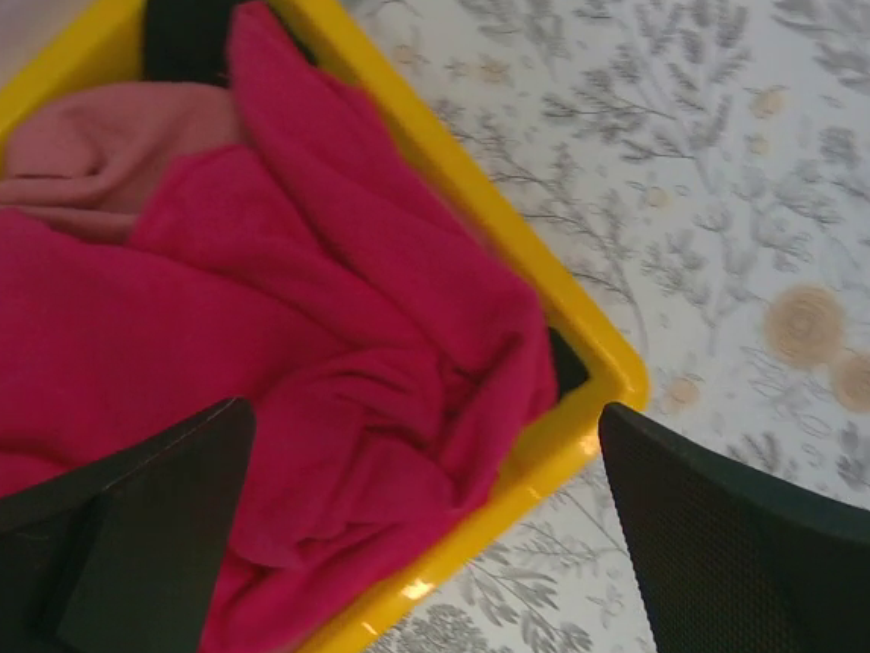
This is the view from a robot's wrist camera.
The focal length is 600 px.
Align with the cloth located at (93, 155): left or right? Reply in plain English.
Left, that's it.
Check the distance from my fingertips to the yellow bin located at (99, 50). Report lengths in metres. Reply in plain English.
approx 0.182 meters
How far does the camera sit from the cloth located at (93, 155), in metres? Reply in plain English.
I'd say 0.216 meters.
